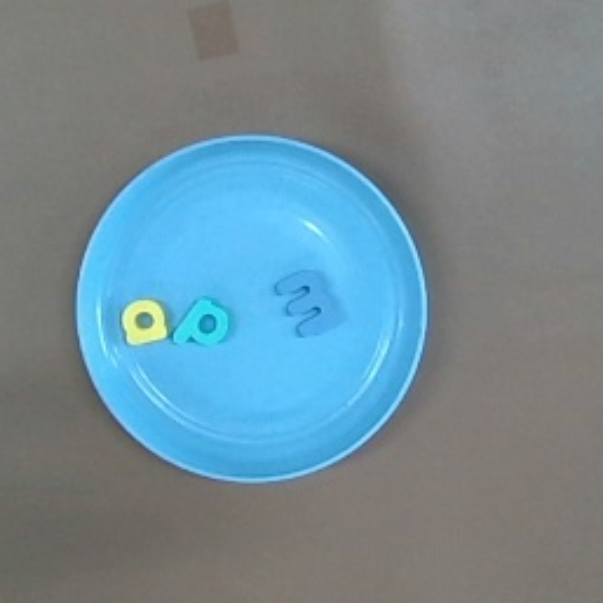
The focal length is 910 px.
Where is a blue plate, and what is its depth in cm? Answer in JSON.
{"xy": [249, 423], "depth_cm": 54.0}
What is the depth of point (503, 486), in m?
0.55
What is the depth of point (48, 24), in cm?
51.9
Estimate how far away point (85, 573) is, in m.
0.56
